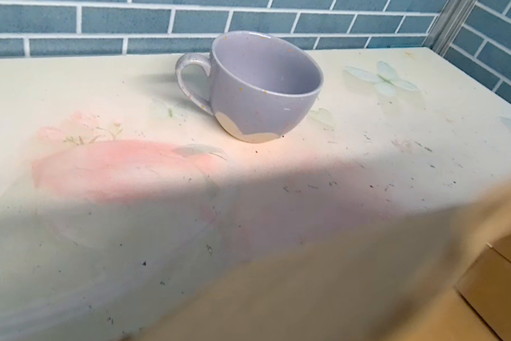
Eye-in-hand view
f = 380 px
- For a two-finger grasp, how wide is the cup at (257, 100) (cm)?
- 11.8 centimeters or so.
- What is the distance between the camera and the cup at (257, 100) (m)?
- About 0.356 meters.
